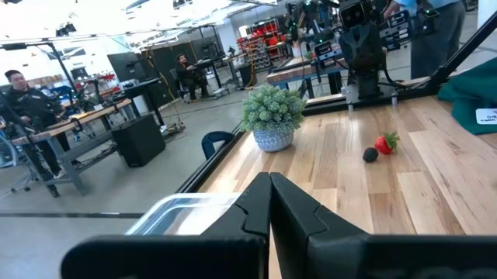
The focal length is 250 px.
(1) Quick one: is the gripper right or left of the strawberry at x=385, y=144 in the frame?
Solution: left
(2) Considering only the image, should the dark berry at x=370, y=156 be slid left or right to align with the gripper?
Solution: left
